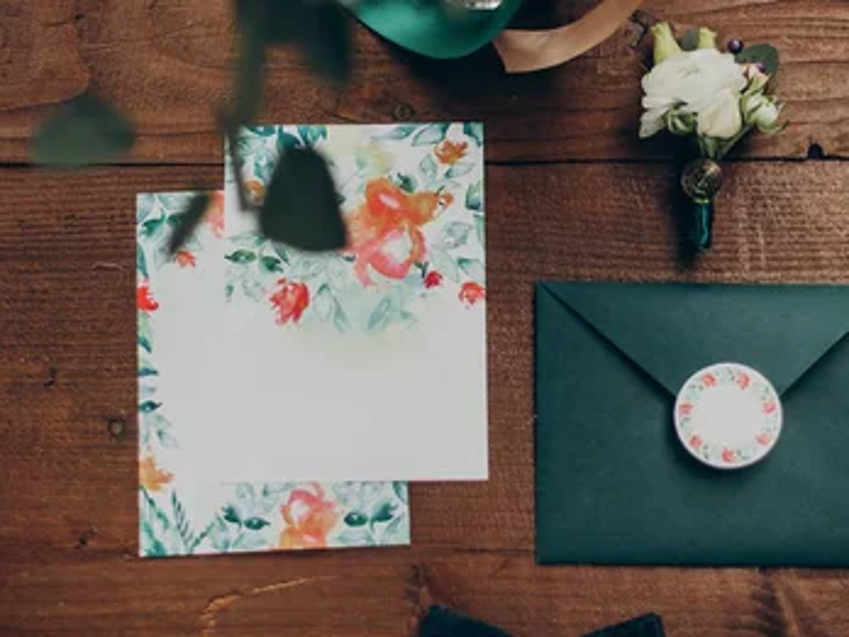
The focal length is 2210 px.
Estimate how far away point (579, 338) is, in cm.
97.2
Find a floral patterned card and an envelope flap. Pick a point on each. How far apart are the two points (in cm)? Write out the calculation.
Floral patterned card: at (196, 418), depth: about 97.2 cm
Envelope flap: at (723, 323), depth: about 97.3 cm
Difference across the image: about 23.5 cm
Depth difference = 97.3 - 97.2 = 0.1 cm
Distance = sqrt(difference across the image^2 + depth difference^2) = sqrt(23.5^2 + 0.1^2) = 23.5 cm
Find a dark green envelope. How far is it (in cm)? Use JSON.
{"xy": [684, 499], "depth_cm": 97.2}
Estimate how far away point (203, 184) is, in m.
0.97
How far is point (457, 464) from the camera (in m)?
0.97
